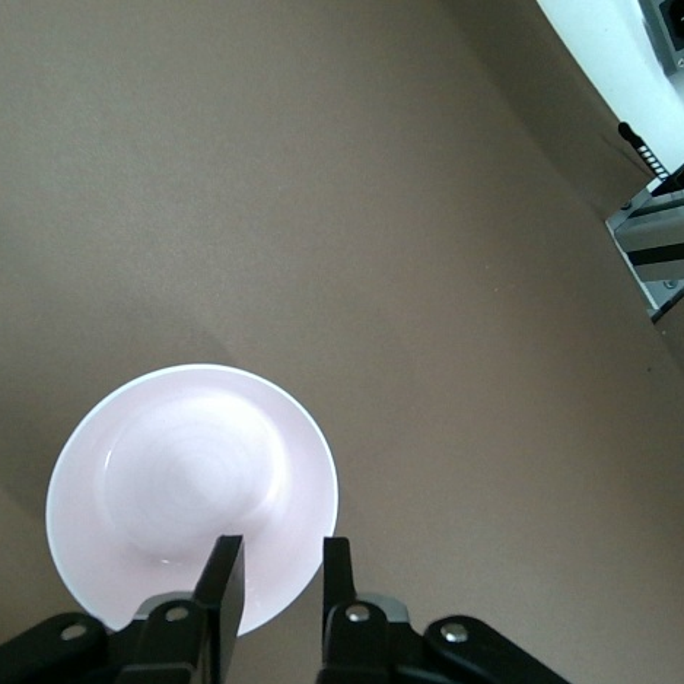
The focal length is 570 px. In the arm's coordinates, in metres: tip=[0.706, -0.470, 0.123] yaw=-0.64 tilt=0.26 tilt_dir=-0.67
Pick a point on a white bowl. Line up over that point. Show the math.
White bowl: pixel (199, 452)
Spot straight below the gripper: (233, 459)
Error right in the image ≈ -0.017 m
Error up in the image ≈ 0.004 m
Image right, in the arm's axes = (cos(yaw), sin(yaw)) = (cos(-0.64), sin(-0.64)) = (0.802, -0.597)
Image up, in the arm's axes = (-sin(yaw), cos(yaw)) = (0.597, 0.802)
Move = error right · image right + error up · image up = -0.017 · (0.802, -0.597) + 0.004 · (0.597, 0.802) = (-0.011, 0.013) m
Target = tip + move = (0.706, -0.470) + (-0.011, 0.013) = (0.695, -0.457) m
Distance to move = √((-0.011)² + 0.013²) = 0.017 m
Lined up already (within 0.02 m)? 0.017 < 0.02, so yes
